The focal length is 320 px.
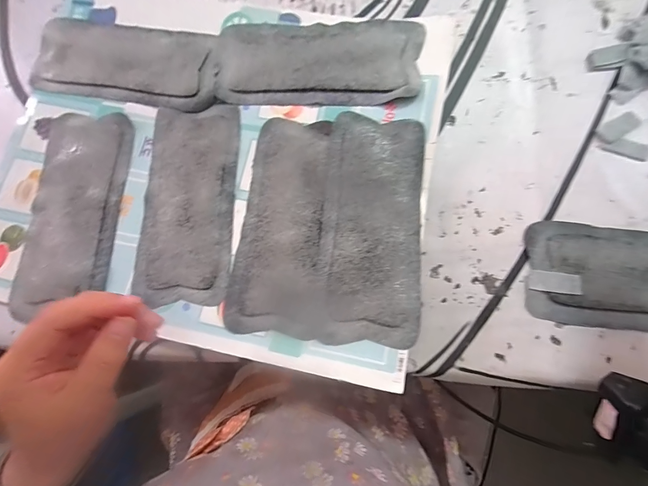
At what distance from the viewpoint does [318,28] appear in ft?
1.20

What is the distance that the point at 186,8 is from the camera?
395mm

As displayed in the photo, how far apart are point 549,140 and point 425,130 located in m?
0.14

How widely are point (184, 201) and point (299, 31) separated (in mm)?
231

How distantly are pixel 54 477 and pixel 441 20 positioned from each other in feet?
1.67

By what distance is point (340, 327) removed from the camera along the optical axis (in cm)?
29.1

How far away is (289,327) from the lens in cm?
29.8

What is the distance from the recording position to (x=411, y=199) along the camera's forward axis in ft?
1.05

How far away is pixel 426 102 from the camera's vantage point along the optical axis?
13.24 inches

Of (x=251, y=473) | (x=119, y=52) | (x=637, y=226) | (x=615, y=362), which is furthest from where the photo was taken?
(x=119, y=52)

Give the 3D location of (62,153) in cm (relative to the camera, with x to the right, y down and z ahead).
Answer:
(-29.1, -9.9, 35.6)

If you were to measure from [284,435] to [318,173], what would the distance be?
26.0 cm

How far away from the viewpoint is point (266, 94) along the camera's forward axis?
14.29 inches

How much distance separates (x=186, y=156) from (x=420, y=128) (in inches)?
9.88

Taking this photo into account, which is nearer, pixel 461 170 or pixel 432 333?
pixel 432 333

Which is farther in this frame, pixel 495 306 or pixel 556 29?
pixel 556 29

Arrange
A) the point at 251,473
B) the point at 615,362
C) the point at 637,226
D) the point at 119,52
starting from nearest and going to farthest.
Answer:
1. the point at 251,473
2. the point at 615,362
3. the point at 637,226
4. the point at 119,52

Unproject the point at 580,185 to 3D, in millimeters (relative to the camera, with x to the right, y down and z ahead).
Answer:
(269, -60, 337)

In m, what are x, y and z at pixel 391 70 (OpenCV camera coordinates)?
(0.072, -0.184, 0.344)

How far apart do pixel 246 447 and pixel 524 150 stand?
40.9 cm

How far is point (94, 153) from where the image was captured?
1.164 feet

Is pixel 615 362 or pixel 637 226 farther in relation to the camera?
pixel 637 226

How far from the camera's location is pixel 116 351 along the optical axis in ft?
0.65
